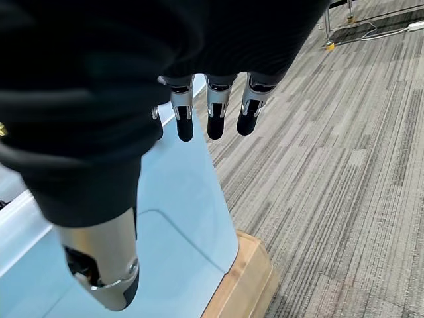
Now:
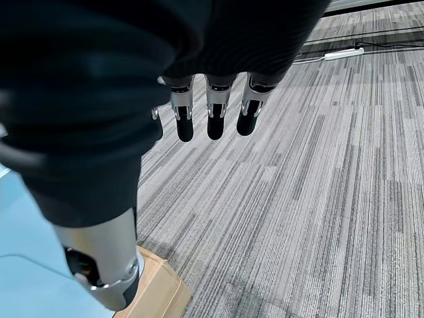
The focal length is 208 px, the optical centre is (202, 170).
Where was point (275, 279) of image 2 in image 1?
[384, 273]
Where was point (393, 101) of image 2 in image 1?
out of view
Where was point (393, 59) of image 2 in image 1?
out of view
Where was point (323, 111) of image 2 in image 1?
[419, 85]
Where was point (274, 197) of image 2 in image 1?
[369, 183]
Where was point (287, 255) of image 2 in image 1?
[397, 247]
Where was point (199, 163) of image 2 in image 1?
[267, 151]
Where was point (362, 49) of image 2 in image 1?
out of view
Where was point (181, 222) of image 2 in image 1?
[255, 211]
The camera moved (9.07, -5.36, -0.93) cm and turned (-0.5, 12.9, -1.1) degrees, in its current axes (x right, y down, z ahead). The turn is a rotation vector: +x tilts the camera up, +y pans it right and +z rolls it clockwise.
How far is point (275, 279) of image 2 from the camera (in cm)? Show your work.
Same point in image 1: (384, 273)
Lens distortion: small
Without the rotation = (384, 273) rotated by (0.5, -12.9, 1.1) degrees = (312, 259)
Parallax in x = 312 − 275 = 37 px
Pixels from centre = 312 − 202 = 110 px
Depth = (focal length × move right − pixels from centre × move ahead) / parallax = (208 × 9.07 − 110 × (-0.93)) / 37 = (1886.56 − (-102.3)) / 37 = 1988.86 / 37 = 53.8 cm
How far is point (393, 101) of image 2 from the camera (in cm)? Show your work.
Same point in image 1: out of view, so can't triangulate
Depth ≈ 93.5 cm
